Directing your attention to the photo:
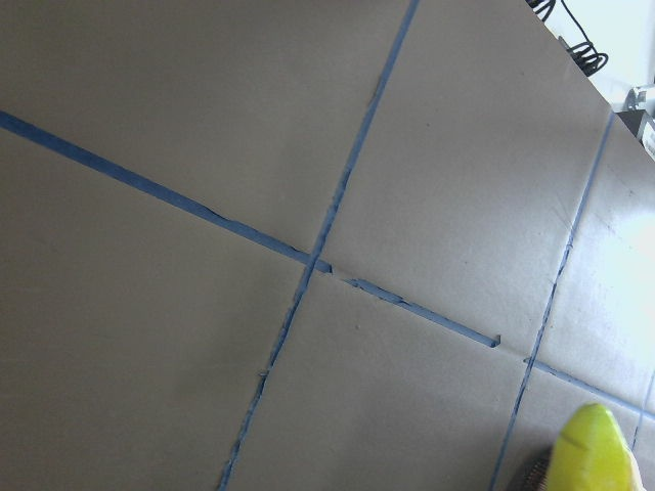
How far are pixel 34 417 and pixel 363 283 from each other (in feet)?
0.968

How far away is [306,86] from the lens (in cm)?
42.3

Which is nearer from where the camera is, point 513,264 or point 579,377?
point 513,264

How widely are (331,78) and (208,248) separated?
19.2cm

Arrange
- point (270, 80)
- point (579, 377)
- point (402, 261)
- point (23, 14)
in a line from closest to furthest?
point (23, 14)
point (270, 80)
point (402, 261)
point (579, 377)

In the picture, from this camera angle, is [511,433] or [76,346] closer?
[76,346]

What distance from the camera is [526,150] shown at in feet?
1.994

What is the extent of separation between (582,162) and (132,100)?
61.0 centimetres

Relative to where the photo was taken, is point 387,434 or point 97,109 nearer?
point 97,109

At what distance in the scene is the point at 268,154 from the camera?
40.9cm

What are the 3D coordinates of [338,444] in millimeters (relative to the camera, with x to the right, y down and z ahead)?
(10, 198, 480)

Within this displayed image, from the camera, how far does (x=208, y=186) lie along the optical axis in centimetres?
38.2

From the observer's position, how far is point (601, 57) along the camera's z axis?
0.739 meters

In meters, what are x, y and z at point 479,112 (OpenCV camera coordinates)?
(0.175, -0.158, 0.551)

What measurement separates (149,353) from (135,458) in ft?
0.273

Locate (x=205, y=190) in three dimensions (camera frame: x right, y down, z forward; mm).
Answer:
(-98, -46, 381)

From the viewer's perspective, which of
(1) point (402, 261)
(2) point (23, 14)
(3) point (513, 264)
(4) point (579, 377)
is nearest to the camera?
(2) point (23, 14)

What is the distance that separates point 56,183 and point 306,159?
0.200 meters

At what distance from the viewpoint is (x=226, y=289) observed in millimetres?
399

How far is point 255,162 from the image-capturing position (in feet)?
1.322

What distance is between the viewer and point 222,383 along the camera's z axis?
405 millimetres

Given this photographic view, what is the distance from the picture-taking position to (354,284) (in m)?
0.473

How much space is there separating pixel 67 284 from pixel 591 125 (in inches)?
27.31
